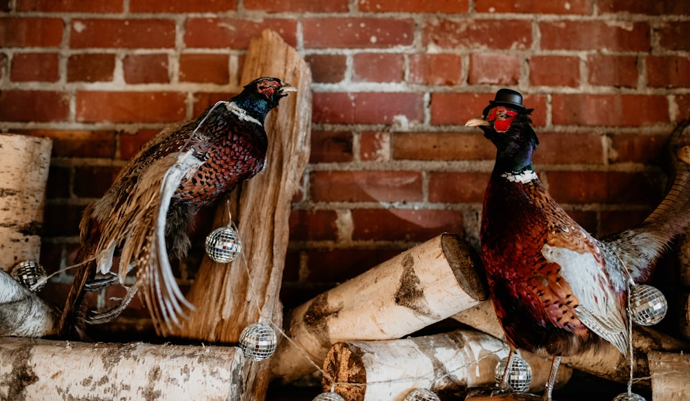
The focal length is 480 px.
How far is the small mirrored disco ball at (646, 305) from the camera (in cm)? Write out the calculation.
Endpoints: (648, 285), (648, 326)
Real size ≈ 7.5 cm
Size in pixels = 326 - 285 = 41 px
Depth = focal length · real size / size in pixels = 480 · 7.5 / 41 = 87.8 cm
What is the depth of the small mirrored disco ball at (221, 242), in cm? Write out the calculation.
Endpoints: (223, 226), (223, 263)
Real size ≈ 7.5 cm
Size in pixels = 263 - 226 = 37 px
Depth = focal length · real size / size in pixels = 480 · 7.5 / 37 = 97.3 cm
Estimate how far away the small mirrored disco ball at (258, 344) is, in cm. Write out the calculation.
Endpoints: (258, 322), (258, 361)
Real size ≈ 7.4 cm
Size in pixels = 361 - 322 = 39 px
Depth = focal length · real size / size in pixels = 480 · 7.4 / 39 = 91.1 cm
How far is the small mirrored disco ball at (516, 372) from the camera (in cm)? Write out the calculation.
Endpoints: (515, 353), (514, 392)
Real size ≈ 7.4 cm
Size in pixels = √((515 - 514)² + (392 - 353)²) = 39 px
Depth = focal length · real size / size in pixels = 480 · 7.4 / 39 = 91.1 cm
